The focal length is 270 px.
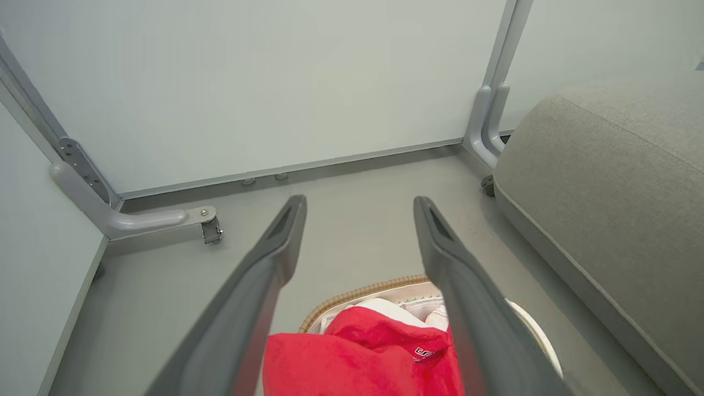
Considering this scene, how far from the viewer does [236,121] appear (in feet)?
1.935

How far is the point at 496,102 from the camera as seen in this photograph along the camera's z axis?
2.475 feet

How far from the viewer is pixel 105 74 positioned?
0.464 meters

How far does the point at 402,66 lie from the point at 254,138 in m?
0.383

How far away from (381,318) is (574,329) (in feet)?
1.312

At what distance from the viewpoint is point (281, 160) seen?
689 millimetres

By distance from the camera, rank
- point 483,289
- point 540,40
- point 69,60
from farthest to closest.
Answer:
point 540,40
point 69,60
point 483,289

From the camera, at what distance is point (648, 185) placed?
0.339 m

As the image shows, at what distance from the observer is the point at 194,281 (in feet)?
1.796

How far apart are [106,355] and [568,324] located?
831 millimetres

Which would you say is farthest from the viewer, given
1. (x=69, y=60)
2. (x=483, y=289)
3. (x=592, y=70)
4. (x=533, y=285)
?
(x=592, y=70)

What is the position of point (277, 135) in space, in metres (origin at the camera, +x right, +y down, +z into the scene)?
(-0.175, -0.125, 0.640)

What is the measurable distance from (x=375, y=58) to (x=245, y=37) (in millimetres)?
268

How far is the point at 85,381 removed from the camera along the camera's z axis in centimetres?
40.9

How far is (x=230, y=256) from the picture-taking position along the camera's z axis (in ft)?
1.936

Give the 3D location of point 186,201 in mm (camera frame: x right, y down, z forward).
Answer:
(-442, 35, 713)

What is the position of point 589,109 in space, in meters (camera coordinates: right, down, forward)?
(0.388, -0.128, 0.423)

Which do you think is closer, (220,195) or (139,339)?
(139,339)

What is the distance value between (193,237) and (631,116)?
0.855m

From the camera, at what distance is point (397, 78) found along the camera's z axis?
636 millimetres

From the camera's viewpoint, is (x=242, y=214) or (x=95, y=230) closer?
(x=95, y=230)

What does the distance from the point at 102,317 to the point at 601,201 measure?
2.912 feet
